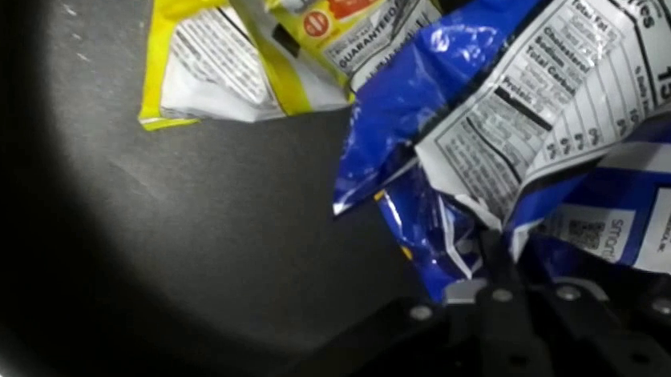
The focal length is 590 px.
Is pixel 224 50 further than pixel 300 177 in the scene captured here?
No

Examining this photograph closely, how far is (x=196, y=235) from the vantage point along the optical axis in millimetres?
250

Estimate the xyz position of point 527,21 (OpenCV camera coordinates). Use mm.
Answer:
(47, -41, 141)

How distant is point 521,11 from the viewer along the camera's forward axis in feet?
0.464

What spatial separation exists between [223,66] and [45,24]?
0.083 m

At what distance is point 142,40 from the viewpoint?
23.4cm

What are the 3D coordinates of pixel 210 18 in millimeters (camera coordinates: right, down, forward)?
(-39, -54, 191)

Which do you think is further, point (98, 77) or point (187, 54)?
point (98, 77)

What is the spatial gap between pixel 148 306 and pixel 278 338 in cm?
5.5

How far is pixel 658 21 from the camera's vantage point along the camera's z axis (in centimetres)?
13.3

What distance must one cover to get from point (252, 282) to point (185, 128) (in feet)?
0.228

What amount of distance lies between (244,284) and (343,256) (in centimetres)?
4.4

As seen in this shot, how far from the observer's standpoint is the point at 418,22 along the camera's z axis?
0.655ft

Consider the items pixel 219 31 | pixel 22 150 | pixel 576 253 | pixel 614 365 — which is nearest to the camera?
pixel 614 365

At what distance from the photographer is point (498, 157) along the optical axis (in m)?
0.148

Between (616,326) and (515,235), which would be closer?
(616,326)

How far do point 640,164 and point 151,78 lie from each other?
163 millimetres

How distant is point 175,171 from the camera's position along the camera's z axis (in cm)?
24.5

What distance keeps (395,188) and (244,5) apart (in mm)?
69

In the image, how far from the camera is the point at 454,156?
151mm

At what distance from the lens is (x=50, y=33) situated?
23.0 cm

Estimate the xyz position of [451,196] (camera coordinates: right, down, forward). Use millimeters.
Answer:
(31, 2, 152)

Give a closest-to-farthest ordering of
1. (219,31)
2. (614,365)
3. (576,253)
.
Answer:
(614,365)
(576,253)
(219,31)
